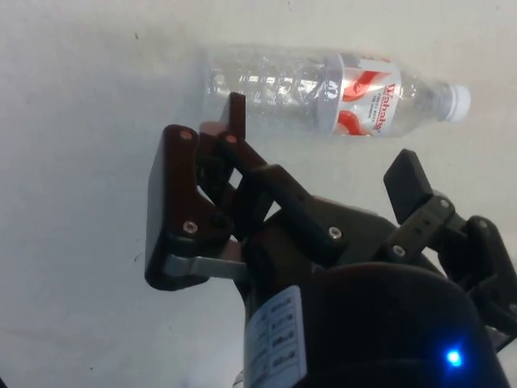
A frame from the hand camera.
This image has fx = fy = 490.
Could you tell me how long the bottle at pixel (x=324, y=92) is in the real world? approx. 222 mm
Is the red-and-white label at pixel (x=370, y=88)'s width under 30 mm? (Y/N) N
How wide should I open the fingers to get around the bottle at pixel (x=324, y=92)? approx. 65 mm
